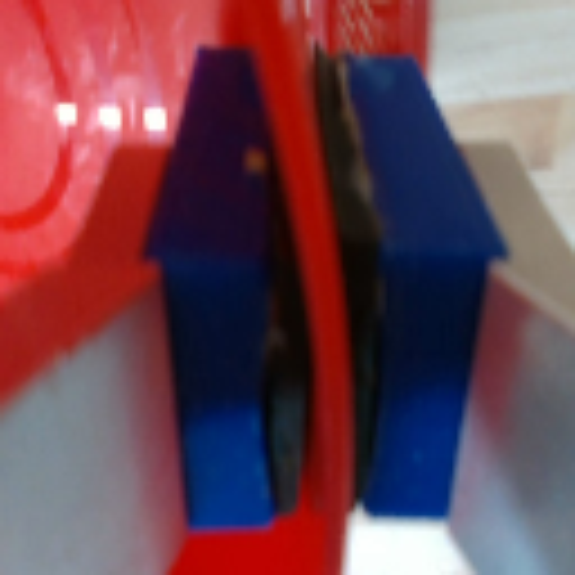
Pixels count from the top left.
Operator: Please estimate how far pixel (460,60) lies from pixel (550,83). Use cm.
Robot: 4.4
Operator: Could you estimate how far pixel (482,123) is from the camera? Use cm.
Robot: 28.2
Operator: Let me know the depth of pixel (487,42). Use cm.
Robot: 26.8
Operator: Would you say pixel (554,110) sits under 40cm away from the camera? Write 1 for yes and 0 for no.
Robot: 1
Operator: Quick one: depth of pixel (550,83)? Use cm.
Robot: 27.1
